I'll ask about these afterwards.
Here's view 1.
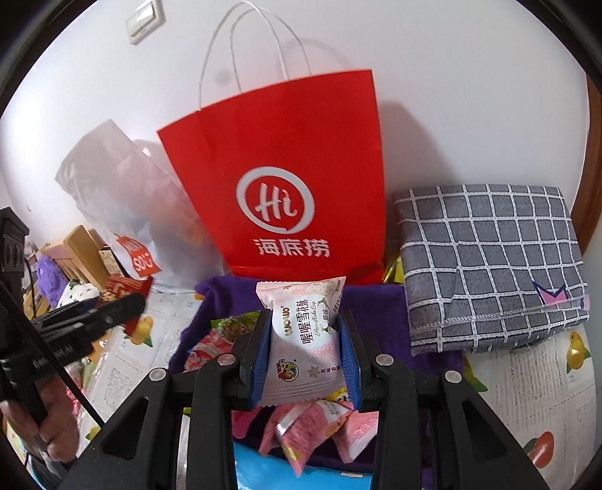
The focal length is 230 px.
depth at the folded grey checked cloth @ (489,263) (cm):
22.8
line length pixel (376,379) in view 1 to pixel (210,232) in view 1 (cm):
28.2
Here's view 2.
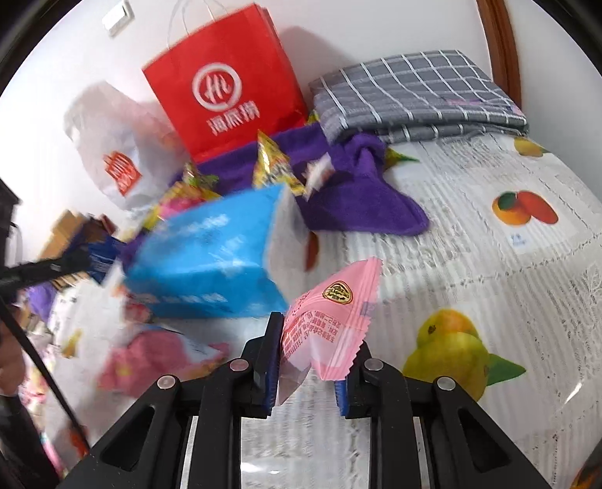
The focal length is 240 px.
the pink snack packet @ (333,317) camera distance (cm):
7.8
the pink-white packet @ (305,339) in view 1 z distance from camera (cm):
10.1
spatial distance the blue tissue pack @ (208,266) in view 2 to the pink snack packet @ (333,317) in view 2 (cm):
9.4
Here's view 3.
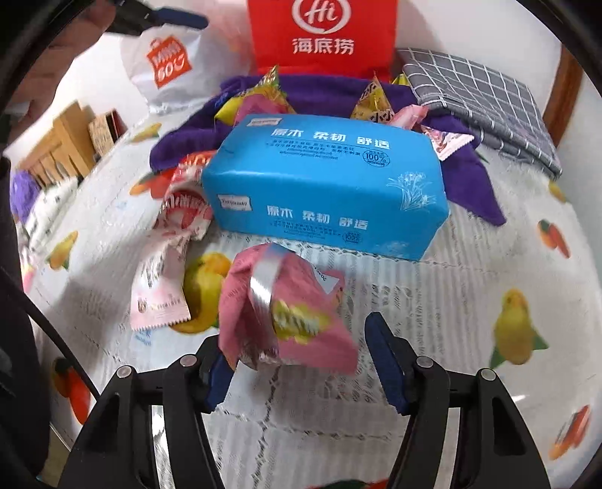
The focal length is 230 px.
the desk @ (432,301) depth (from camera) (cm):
13.9
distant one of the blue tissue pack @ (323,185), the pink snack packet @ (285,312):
blue tissue pack
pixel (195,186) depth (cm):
17.5
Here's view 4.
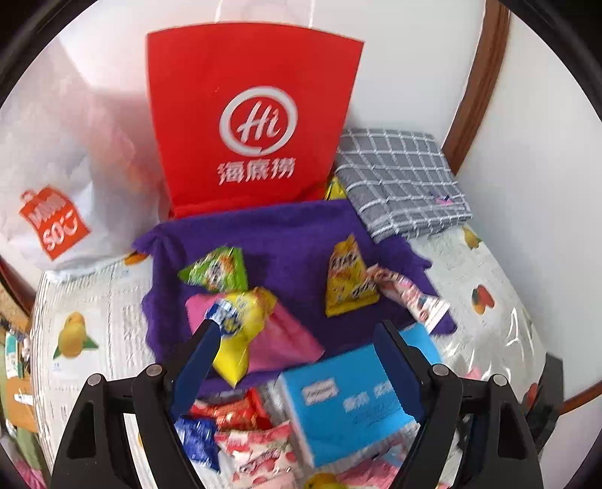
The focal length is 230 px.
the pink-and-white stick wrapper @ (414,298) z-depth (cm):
24.8
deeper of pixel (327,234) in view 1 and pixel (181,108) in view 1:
pixel (181,108) in view 1
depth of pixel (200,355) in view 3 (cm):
7.8
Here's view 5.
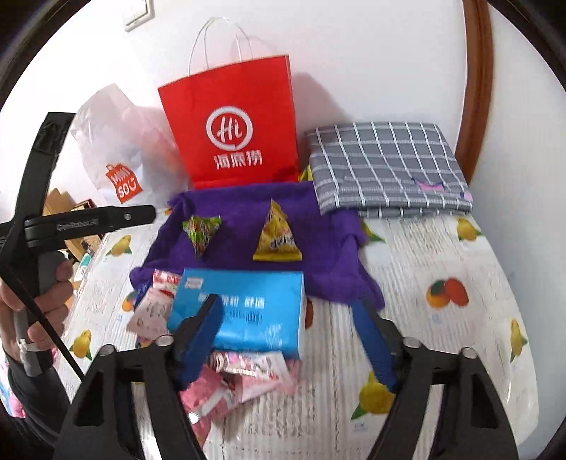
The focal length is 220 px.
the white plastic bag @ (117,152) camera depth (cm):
30.3
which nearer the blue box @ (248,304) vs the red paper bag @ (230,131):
blue box
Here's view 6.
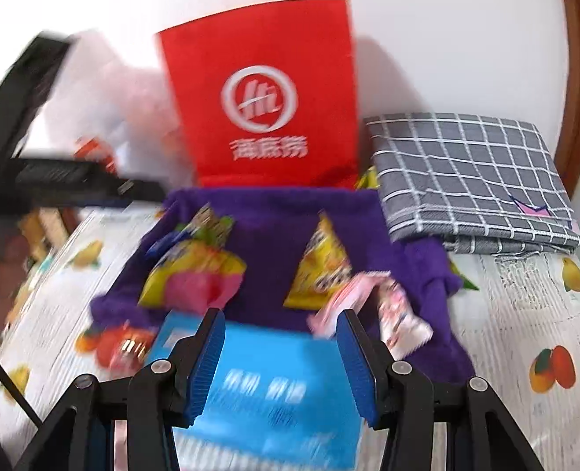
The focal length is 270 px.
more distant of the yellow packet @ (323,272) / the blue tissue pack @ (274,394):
yellow packet
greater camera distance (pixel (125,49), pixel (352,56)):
pixel (125,49)
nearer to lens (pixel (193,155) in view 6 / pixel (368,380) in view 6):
pixel (368,380) in view 6
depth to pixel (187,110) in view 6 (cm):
30.7
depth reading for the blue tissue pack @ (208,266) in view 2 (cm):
14.2
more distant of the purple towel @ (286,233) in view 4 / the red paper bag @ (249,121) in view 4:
purple towel
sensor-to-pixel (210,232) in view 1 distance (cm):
29.6
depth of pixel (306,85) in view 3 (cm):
29.9
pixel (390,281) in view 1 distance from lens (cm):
29.1
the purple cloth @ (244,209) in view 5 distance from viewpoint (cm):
41.7
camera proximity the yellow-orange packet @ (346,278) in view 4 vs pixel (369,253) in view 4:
yellow-orange packet @ (346,278) in view 4
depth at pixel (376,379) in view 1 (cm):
7.2
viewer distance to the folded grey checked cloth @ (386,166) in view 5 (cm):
38.0
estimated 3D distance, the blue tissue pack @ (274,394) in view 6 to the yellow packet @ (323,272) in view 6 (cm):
12.2
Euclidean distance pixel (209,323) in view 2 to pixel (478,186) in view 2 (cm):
28.5
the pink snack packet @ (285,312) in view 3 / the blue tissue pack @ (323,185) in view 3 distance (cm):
7.2
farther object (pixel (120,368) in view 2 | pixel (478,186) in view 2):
pixel (478,186) in view 2
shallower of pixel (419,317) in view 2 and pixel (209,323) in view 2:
pixel (419,317) in view 2
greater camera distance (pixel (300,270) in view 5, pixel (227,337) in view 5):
pixel (300,270) in view 5
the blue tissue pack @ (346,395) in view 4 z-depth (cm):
15.8
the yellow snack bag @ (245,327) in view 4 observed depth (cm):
18.1
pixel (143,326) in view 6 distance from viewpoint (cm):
22.8
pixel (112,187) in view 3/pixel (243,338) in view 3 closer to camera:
pixel (243,338) in view 3
